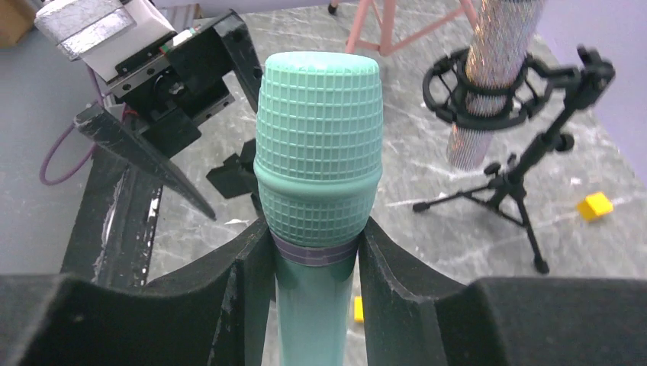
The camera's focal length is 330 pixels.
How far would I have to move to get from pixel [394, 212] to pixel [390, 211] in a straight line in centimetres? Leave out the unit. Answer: 0.5
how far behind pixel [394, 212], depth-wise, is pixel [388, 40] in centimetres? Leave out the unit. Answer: 9.6
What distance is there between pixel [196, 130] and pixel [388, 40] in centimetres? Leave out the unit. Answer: 40.1
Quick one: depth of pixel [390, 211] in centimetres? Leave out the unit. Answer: 46.9
